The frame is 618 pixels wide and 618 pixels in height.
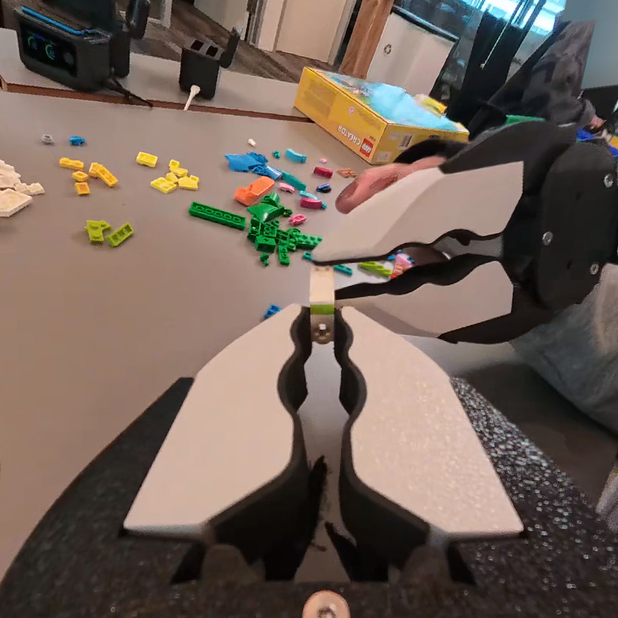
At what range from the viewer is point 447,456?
2.86 inches

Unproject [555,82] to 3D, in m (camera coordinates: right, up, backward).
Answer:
(1.080, 0.970, -1.785)

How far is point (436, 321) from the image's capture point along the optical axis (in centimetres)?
16.3

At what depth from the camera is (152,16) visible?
3715 mm

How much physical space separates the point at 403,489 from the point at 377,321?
0.299 ft

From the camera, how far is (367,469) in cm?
7.0

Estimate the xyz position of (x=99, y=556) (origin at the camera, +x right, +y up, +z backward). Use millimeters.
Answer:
(-31, -37, -57)

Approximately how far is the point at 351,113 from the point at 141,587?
0.659 metres

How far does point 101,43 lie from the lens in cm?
44.9

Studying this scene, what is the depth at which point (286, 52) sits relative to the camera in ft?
15.015

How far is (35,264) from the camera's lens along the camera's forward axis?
25.4 cm

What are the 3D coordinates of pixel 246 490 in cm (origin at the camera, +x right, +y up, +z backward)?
(-1.1, -3.2, -6.7)

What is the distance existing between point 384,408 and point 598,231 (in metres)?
0.166

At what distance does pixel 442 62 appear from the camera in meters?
4.267

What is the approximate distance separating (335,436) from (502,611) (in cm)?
18.7

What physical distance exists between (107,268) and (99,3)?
350mm

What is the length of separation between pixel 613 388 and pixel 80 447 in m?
0.362

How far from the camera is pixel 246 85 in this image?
690mm
